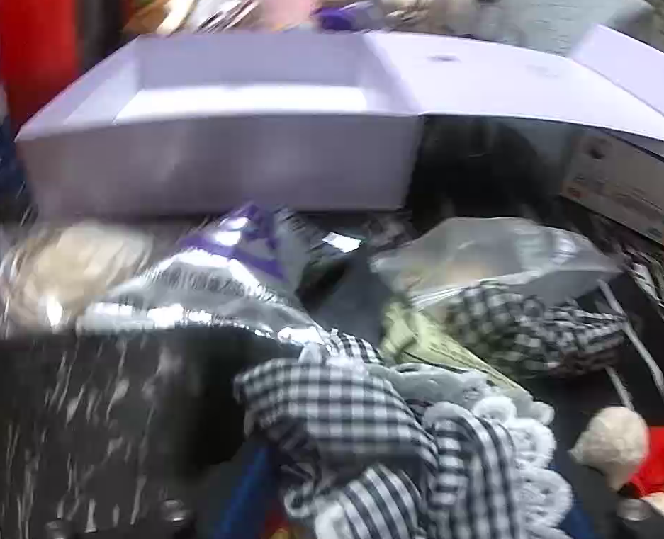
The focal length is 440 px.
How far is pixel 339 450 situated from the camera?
0.285 feet

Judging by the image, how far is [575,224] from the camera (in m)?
0.256

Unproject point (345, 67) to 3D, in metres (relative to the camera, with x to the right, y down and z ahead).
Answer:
(0.007, -0.194, 0.387)

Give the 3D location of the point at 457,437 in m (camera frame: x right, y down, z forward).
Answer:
(0.027, 0.036, 0.086)

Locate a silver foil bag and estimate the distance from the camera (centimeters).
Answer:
(203, 284), 11.6 centimeters

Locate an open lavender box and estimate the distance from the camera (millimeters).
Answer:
[217, 142], 208 millimeters

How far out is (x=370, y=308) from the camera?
0.183 m

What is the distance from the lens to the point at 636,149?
23.2 cm

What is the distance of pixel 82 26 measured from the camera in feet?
1.005

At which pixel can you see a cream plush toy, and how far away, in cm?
(611, 443), 8.9 cm

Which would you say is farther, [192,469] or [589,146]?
[589,146]

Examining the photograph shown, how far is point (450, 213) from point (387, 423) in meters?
0.185

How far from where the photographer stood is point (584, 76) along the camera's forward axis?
0.315 m

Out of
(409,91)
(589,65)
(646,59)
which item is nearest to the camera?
(409,91)

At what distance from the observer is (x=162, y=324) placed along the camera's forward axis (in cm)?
10.8

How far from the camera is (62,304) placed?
6.31 inches

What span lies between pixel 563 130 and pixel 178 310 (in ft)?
0.938

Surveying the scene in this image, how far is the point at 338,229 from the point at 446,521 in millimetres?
168

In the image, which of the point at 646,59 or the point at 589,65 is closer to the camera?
the point at 646,59

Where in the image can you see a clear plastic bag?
(494, 256)

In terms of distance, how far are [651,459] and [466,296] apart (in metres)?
0.092
